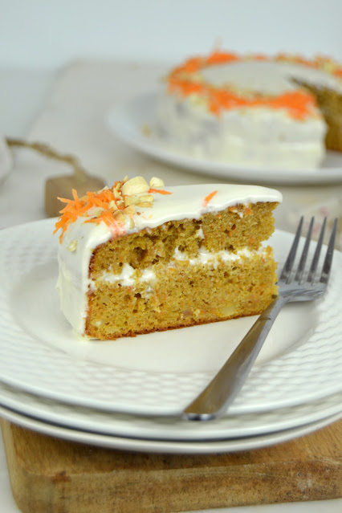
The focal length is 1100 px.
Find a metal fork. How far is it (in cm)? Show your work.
Pixel: (264, 323)
Endpoints: (198, 419), (336, 220)
Apparent size = √((336 - 198)² + (419 - 220)²) = 242 px
Physical size ≈ 13.5 cm
Distance from the camera = focal length × physical size / apparent size = 1100 × 13.5 / 242 = 61.4 cm
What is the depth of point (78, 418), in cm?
56.1
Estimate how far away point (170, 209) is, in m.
0.675
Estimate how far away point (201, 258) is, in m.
0.712
